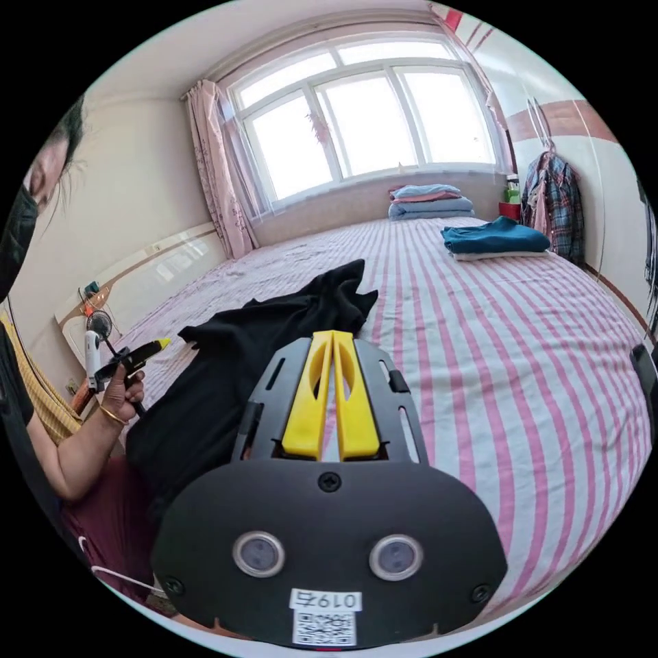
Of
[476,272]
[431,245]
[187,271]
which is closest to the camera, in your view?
[476,272]

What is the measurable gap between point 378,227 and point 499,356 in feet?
4.570

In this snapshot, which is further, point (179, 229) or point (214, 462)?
point (179, 229)

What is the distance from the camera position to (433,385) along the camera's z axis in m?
0.244

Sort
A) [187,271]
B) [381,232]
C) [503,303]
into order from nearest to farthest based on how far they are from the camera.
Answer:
1. [503,303]
2. [381,232]
3. [187,271]

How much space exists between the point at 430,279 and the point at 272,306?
46.2 cm

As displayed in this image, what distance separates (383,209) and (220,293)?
1.835m

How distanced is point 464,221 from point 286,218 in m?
1.980

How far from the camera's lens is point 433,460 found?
16.6cm

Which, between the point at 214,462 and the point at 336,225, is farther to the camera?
the point at 336,225

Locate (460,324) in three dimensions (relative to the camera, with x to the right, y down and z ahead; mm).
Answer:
(244, -21, 315)

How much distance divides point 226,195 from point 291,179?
892 mm

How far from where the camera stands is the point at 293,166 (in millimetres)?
1964

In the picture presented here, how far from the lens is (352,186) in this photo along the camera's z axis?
5.693 ft

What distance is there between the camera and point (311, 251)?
47.99 inches

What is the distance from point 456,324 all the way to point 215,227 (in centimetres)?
297.3

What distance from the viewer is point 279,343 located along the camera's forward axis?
421mm

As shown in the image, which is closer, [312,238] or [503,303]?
[503,303]

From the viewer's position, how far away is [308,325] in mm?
412

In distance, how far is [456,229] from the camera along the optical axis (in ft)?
2.204

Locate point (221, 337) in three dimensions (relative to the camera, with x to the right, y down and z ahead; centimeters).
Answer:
(-31.3, 0.5, 49.9)

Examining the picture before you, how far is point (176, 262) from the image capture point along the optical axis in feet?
5.550

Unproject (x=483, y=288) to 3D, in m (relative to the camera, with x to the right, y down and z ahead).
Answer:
(0.371, -0.115, 0.375)
